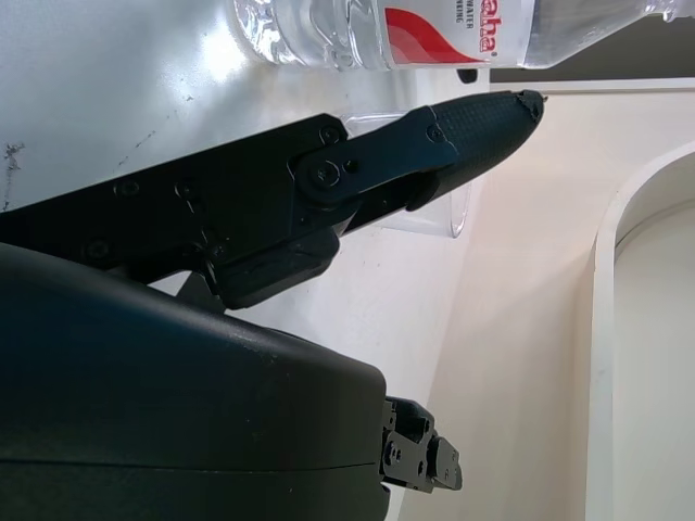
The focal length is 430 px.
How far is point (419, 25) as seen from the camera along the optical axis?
0.464 feet

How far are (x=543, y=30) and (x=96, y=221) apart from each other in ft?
0.460

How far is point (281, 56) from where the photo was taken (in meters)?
0.165

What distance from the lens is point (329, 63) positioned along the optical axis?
16.2 cm

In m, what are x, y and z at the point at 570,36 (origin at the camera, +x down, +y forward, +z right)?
(-0.072, 0.136, 0.069)

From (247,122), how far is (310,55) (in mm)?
36

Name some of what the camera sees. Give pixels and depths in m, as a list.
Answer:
- bottle (433, 29): 0.142 m

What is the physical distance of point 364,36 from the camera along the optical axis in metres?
0.149

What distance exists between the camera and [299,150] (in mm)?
84

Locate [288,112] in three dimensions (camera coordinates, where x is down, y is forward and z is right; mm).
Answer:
(-69, 196, -31)

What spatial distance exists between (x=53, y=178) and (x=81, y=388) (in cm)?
8.0

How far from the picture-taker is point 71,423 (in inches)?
1.87

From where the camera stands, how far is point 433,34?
0.469ft

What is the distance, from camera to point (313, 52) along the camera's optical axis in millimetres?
159
